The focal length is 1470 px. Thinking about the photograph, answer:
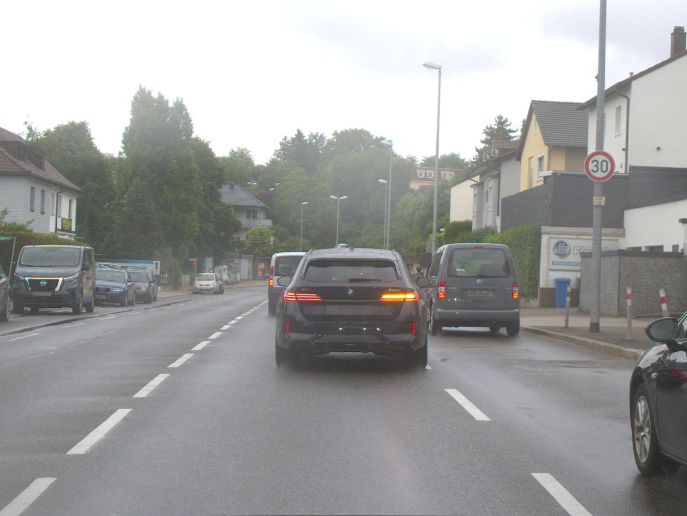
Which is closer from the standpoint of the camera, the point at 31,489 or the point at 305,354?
the point at 31,489

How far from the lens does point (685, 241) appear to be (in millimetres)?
46872

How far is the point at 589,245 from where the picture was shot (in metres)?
53.5

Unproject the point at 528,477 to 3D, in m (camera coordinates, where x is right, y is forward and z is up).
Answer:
(1.20, 9.60, -1.42)

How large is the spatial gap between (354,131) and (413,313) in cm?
222

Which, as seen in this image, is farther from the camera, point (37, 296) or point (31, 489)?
point (37, 296)

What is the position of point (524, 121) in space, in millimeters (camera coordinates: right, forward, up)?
(3487, 28398, 2609)

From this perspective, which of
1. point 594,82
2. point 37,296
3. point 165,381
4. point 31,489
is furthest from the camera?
point 37,296

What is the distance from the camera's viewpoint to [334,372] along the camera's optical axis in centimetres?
1726

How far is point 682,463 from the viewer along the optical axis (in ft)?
29.2

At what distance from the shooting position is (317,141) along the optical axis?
17.2 metres

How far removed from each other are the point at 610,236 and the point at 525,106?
2594 cm

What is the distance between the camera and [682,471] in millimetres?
8944

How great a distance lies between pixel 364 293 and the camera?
17145mm

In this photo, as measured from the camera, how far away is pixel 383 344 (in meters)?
17.1

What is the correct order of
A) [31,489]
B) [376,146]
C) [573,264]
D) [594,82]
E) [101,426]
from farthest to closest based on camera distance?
[573,264]
[594,82]
[376,146]
[101,426]
[31,489]

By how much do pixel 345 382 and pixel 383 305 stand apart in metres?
1.00

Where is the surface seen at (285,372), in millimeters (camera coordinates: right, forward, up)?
(-681, 17288, -1328)

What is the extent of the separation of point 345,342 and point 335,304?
478 millimetres

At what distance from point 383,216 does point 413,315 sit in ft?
3.91

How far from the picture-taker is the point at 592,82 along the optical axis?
92.4 feet

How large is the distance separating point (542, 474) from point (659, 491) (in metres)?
0.89

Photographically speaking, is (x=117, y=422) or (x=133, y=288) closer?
(x=117, y=422)
